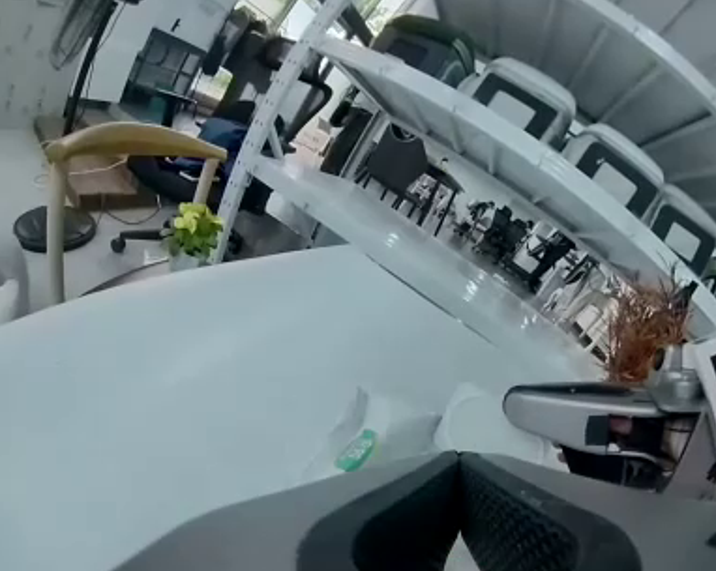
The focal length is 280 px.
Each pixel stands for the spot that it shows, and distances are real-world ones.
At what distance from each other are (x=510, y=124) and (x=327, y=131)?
5237mm

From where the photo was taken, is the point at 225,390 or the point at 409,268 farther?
the point at 409,268

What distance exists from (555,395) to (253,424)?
0.613ft

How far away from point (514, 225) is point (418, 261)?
4.202 meters

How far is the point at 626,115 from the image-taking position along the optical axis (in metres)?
0.598

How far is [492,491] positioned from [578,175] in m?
0.625

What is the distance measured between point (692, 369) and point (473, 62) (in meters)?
0.945

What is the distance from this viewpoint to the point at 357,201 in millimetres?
960

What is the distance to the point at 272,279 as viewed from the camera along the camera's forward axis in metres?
0.314

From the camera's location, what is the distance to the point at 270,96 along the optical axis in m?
0.716

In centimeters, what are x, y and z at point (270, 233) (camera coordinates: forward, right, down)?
(151.8, -45.3, -27.0)

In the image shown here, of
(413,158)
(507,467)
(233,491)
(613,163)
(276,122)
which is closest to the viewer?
(507,467)

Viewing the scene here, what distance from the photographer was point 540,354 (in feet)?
1.883

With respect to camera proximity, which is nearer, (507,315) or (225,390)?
(225,390)

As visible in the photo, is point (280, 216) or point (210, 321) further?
point (280, 216)

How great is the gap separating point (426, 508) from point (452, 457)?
0.026 m

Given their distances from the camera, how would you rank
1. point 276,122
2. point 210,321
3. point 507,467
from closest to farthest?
point 507,467, point 210,321, point 276,122

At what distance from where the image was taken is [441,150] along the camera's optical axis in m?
1.109

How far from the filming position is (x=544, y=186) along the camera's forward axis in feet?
2.006

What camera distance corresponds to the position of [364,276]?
0.445 m

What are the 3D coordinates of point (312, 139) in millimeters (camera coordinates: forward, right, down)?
(5135, -931, -2645)

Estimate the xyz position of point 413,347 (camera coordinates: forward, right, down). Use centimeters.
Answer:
(32.5, 6.3, 7.3)

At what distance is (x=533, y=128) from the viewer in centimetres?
59.3
